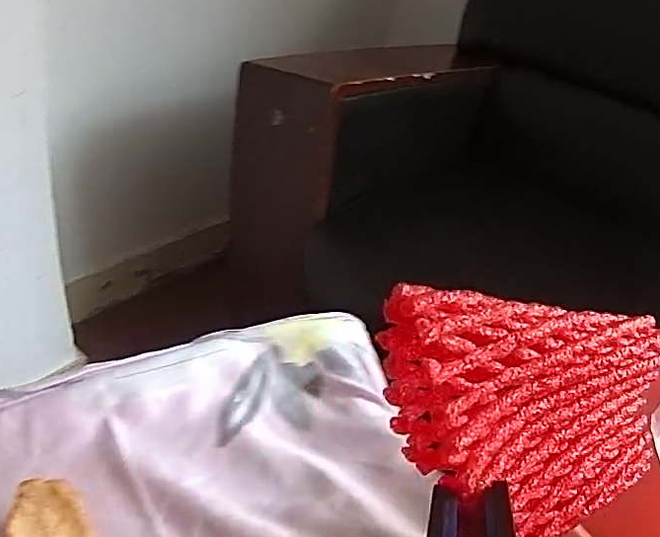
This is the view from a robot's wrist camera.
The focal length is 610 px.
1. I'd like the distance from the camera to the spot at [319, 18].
Around 137.1 cm.
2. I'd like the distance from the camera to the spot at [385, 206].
Around 88.6 cm.
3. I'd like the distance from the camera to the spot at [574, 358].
Around 13.2 cm.
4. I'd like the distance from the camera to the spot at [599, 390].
Around 13.6 cm.
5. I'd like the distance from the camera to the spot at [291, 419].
Around 32.3 cm.
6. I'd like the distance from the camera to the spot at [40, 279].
Around 84.4 cm.
